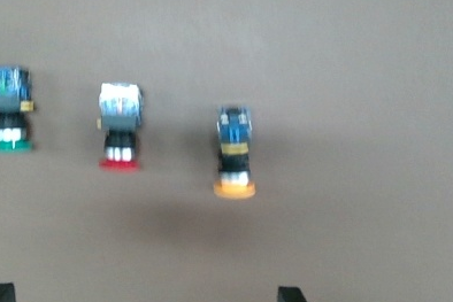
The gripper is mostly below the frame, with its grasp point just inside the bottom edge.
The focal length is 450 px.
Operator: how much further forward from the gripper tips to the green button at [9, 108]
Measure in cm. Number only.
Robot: 25.3
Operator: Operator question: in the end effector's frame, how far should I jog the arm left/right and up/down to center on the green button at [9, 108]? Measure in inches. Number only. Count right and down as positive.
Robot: [-5.6, -2.2]
